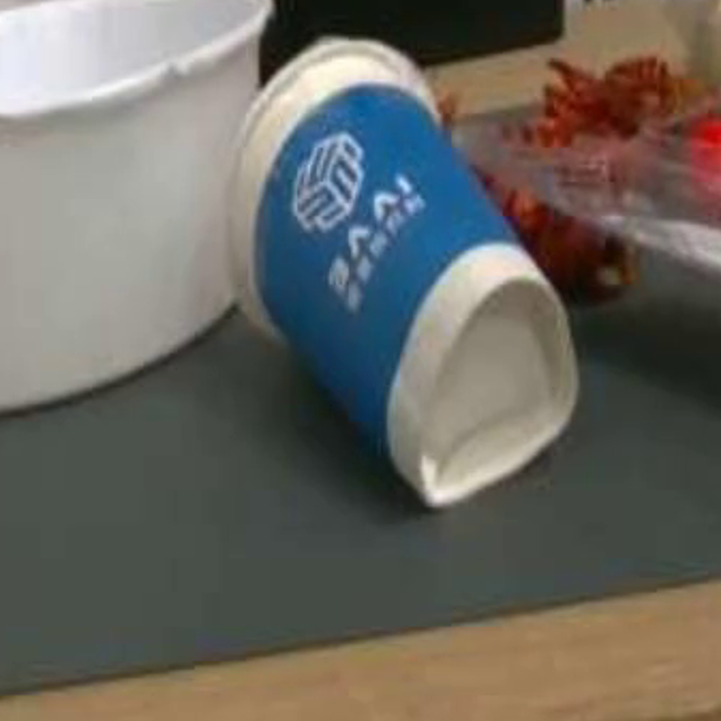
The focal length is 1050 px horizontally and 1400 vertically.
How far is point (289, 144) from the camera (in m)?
0.34
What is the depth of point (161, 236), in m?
0.39
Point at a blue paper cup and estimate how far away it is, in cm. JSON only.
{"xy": [377, 259], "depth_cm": 30.1}
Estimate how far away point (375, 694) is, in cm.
24.7
